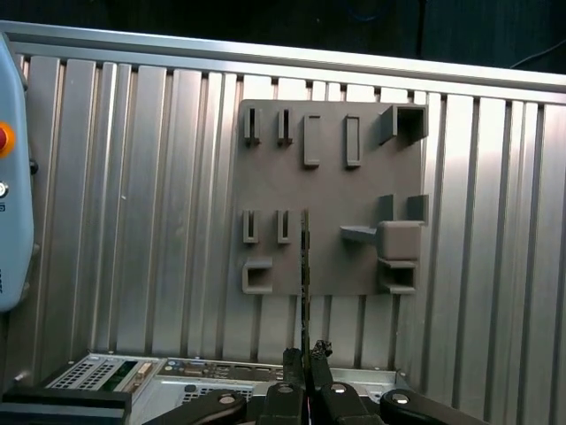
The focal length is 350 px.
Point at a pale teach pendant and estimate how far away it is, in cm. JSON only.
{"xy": [13, 204], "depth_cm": 34.4}
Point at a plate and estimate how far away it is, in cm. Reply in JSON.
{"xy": [327, 186], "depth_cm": 39.3}
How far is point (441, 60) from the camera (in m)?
1.265
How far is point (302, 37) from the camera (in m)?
1.235
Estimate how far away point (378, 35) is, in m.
1.250
